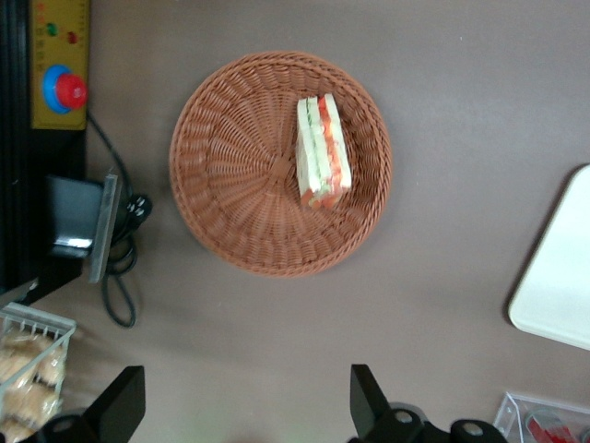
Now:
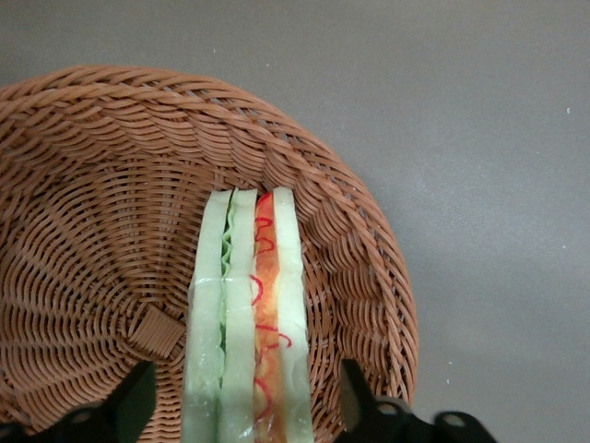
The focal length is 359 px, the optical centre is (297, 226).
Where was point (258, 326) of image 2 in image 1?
[326, 140]
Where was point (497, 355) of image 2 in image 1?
[439, 166]
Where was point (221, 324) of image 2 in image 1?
[313, 138]
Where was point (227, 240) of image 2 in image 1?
[309, 115]
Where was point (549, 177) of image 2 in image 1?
[455, 73]
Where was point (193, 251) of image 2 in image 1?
[293, 126]
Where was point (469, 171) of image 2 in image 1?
[415, 75]
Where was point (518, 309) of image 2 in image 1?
[447, 142]
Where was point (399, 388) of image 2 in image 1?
[385, 169]
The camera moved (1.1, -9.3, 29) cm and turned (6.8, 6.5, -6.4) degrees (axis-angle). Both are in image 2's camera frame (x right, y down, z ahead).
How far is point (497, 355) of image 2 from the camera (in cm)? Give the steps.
In image 1: (439, 166)
Lens distortion: small
Without the rotation = (439, 166) rotated by (-6.8, -6.5, 6.4) degrees = (396, 224)
Shift in y = 224 − 355 = -131 px
Pixels from centre = 224 − 226 = -2 px
Depth = (focal length × move down − pixels from centre × move ahead) ÷ shift = (359 × (-9.3) − (-2) × 29) ÷ (-131) = (-3338.7 − (-58)) ÷ (-131) = -3280.7 ÷ (-131) = 25.0 cm
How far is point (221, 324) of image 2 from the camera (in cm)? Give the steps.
In image 1: (313, 138)
Lens distortion: small
Without the rotation = (313, 138) rotated by (-6.8, -6.5, 6.4) degrees = (280, 182)
Shift in y = 182 − 324 = -142 px
Pixels from centre = 182 − 226 = -44 px
Depth = (focal length × move down − pixels from centre × move ahead) ÷ shift = (359 × (-9.3) − (-44) × 29) ÷ (-142) = (-3338.7 − (-1276)) ÷ (-142) = -2062.7 ÷ (-142) = 14.5 cm
